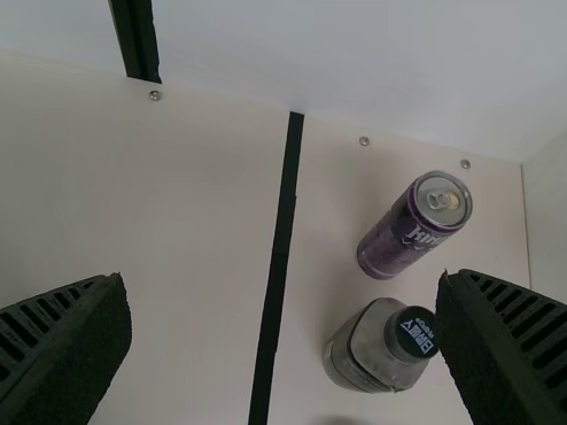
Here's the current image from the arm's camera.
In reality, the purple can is 0.053 m wide.
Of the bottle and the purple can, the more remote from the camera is the purple can.
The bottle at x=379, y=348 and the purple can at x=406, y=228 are 0.114 m apart.
